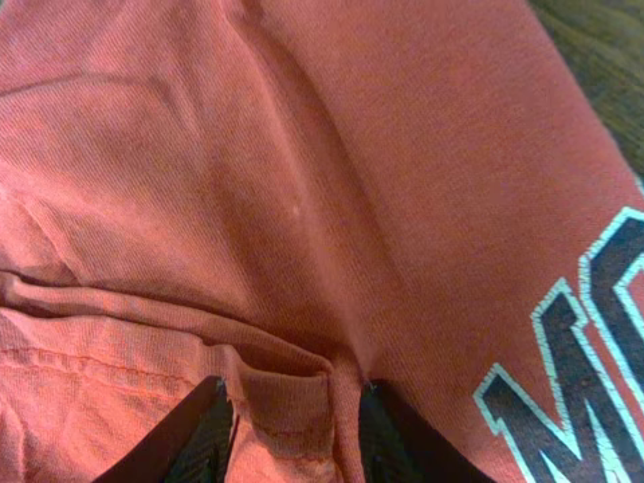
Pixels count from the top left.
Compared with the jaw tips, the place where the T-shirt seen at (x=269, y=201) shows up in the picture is higher.
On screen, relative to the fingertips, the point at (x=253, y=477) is lower.
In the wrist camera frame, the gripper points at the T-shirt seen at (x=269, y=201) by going up.
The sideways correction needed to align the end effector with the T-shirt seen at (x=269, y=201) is 0.6 cm left.
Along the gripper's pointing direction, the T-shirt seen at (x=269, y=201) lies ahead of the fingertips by 3.2 cm.
